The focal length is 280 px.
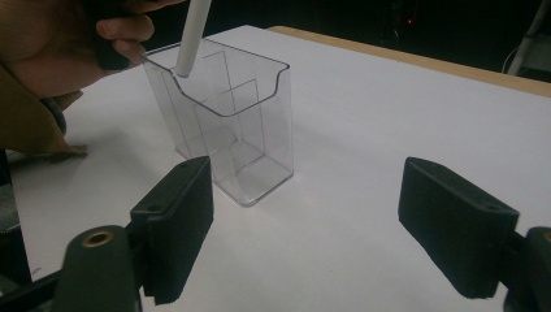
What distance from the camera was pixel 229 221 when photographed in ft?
0.72

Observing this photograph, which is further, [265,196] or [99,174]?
[99,174]

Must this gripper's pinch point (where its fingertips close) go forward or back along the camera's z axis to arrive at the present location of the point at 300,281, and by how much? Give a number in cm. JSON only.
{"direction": "forward", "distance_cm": 6.7}

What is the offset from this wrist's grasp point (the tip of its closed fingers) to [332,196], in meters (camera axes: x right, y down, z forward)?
(0.038, 0.028, 0.122)

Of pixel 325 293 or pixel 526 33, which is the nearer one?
pixel 325 293

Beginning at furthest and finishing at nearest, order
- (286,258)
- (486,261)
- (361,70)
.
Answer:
(361,70) > (286,258) > (486,261)

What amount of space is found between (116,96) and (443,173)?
447 mm

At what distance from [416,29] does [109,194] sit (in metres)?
2.29

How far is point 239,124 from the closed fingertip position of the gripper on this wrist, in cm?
8.3

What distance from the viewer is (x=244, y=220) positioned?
0.724 ft

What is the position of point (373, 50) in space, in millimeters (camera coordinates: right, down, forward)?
(193, -207, 552)

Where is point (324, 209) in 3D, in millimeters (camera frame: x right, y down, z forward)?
(39, 43, 224)

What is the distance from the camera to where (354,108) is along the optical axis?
13.61 inches

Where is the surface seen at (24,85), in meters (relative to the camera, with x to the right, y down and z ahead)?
(-0.215, -0.060, 0.240)

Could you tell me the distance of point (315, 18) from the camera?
1488mm

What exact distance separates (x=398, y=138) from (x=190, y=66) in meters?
0.21

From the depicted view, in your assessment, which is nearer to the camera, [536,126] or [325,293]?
[325,293]

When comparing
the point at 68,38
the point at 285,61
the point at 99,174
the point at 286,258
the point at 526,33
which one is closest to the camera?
the point at 286,258

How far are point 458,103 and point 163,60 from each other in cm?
33.4

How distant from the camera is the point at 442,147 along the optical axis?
27.6 centimetres

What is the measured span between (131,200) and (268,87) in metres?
0.15

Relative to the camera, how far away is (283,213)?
0.22m

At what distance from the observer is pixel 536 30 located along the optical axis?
128.0 cm

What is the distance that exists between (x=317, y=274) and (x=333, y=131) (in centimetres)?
16.9

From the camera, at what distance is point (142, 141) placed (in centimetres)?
31.9

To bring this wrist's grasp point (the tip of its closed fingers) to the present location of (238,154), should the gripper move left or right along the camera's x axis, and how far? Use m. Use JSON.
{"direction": "left", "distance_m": 0.034}

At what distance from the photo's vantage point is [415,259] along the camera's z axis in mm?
186
